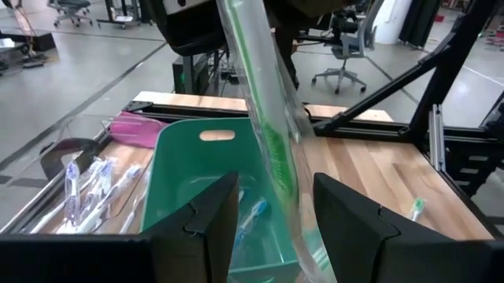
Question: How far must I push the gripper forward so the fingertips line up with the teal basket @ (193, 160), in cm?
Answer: Something like 33.1 cm.

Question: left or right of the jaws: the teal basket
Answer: For the teal basket, it's left.

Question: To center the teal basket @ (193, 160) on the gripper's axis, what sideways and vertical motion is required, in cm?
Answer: Move the gripper 12.2 cm left and 13.3 cm down.

